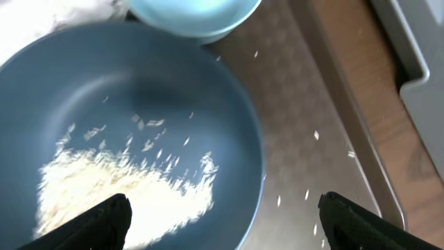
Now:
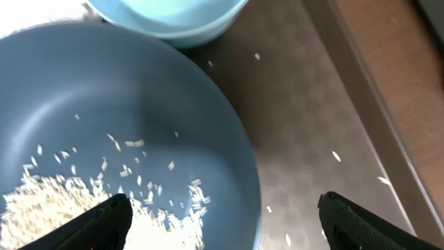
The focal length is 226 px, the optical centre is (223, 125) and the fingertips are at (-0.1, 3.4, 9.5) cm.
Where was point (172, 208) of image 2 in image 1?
[187, 176]
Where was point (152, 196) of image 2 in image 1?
[171, 165]
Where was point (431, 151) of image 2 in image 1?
[385, 132]
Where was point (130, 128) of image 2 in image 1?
[149, 109]
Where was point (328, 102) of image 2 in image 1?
[311, 93]
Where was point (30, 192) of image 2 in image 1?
[64, 163]
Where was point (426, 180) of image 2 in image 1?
[381, 155]
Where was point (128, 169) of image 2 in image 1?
[152, 143]
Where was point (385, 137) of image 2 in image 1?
[353, 122]
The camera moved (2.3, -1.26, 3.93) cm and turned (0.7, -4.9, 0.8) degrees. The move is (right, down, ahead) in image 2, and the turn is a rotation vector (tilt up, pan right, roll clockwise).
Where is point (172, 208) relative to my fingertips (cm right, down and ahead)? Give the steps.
Match in image 1: (187, 176)
Lens distortion: small
Without the rotation = (187, 176) rotated by (-0.7, 4.9, -0.8) degrees = (207, 179)
Parallax in x = 207 - 172 = 35 px
Pixels from centre = 207 - 223 = -16 px
Depth = (focal length * move right - pixels from centre * move ahead) / parallax = (226 * 2.3 - (-16) * 3.93) / 35 = (519.8 - (-62.88)) / 35 = 582.68 / 35 = 16.6 cm
Right of the camera = (x - centre x) * depth / focal length = (172 - 223) * 16.6 / 226 = -3.7 cm
Down from the camera = (y - centre y) * depth / focal length = (208 - 125) * 16.6 / 226 = 6.1 cm
Offset = (right, down, depth) - fingertips = (-3.7, 6.1, 16.6) - (-0.1, 3.4, 9.5) = (-3.6, 2.7, 7.1) cm
Is that point where the fingertips would close? no
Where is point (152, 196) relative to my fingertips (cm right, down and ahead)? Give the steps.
Match in image 1: (171, 165)
Lens distortion: small
Without the rotation = (171, 165) rotated by (-0.7, 4.9, -0.8) degrees = (191, 168)
Parallax in x = 191 - 152 = 39 px
Pixels from centre = 191 - 223 = -32 px
Depth = (focal length * move right - pixels from centre * move ahead) / parallax = (226 * 2.3 - (-32) * 3.93) / 39 = (519.8 - (-125.76)) / 39 = 645.56 / 39 = 16.6 cm
Right of the camera = (x - centre x) * depth / focal length = (152 - 223) * 16.6 / 226 = -5.2 cm
Down from the camera = (y - centre y) * depth / focal length = (196 - 125) * 16.6 / 226 = 5.2 cm
Offset = (right, down, depth) - fingertips = (-5.2, 5.2, 16.6) - (-0.1, 3.4, 9.5) = (-5.1, 1.8, 7.1) cm
Is that point where the fingertips would close? no
